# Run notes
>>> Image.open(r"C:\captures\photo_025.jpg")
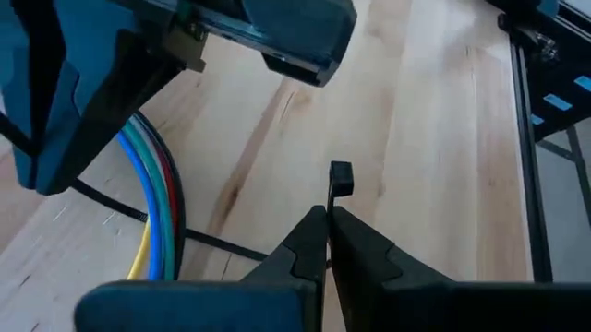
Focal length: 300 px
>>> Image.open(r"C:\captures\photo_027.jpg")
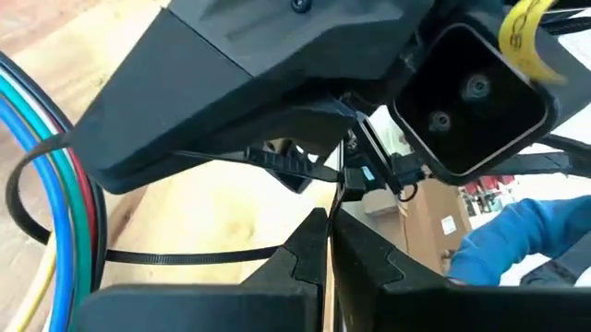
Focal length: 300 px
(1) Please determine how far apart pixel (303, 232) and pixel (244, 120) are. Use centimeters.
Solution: 3.5 centimeters.
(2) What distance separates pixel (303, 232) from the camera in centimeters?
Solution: 8.1 centimeters.
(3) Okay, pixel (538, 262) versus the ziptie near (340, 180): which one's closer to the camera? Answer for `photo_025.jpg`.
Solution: The ziptie near (340, 180).
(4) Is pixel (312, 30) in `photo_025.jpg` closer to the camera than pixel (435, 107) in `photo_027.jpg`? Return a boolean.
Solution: True
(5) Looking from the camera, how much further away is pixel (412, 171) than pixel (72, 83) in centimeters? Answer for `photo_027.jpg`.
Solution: 49.6 centimeters.
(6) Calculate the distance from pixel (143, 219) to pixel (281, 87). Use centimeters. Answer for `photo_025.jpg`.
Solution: 13.1 centimeters.
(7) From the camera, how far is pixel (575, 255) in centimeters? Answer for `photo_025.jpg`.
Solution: 122.3 centimeters.
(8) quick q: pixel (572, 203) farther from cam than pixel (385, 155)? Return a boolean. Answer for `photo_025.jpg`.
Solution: True
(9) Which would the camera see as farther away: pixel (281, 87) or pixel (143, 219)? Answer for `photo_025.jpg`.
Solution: Pixel (281, 87).
